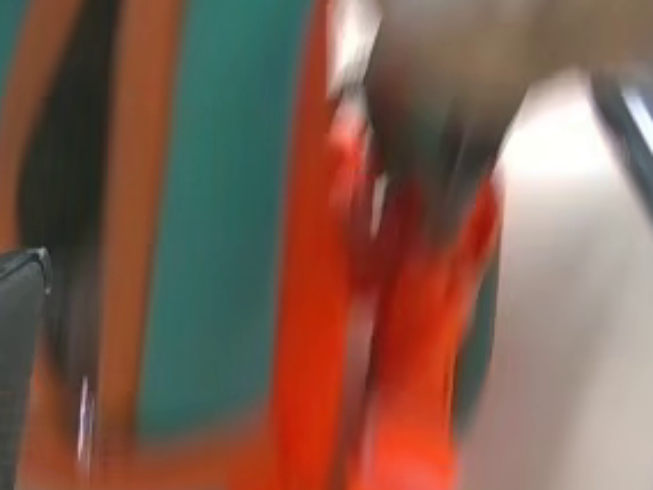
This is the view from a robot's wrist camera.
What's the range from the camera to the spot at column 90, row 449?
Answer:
137 mm.
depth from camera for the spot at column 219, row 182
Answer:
127 mm.
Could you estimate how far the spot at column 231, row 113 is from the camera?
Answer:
124 mm.
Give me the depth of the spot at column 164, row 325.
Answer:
131 mm.
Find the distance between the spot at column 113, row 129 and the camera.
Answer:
121 mm.
